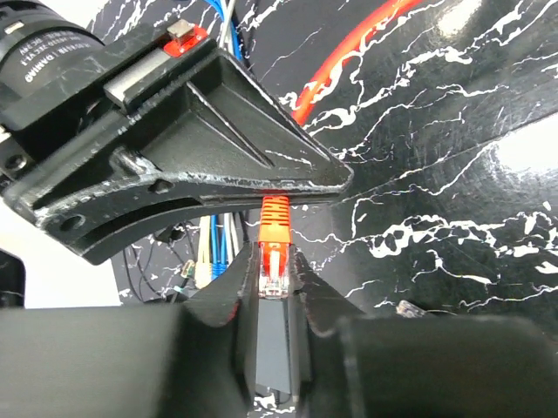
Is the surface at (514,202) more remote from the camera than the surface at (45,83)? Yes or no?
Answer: Yes.
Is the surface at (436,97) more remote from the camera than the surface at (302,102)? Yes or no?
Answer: No.
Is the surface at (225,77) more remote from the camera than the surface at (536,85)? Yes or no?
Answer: No.
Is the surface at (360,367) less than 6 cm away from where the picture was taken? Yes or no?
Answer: Yes.
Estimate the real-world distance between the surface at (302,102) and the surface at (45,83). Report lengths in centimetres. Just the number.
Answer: 26.5
